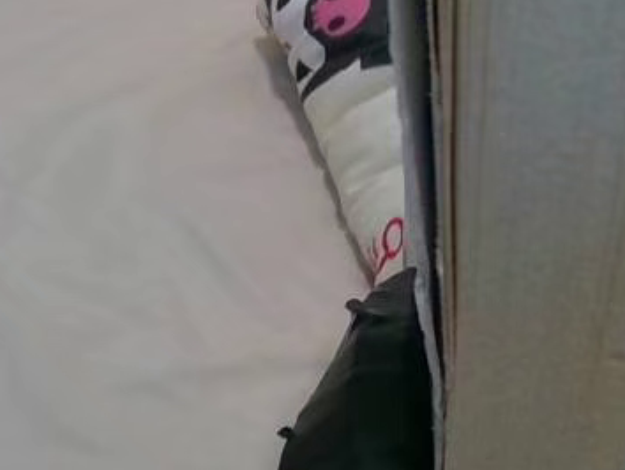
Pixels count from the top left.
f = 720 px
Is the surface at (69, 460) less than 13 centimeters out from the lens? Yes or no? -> no
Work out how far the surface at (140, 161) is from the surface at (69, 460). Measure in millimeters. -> approximately 207 millimeters
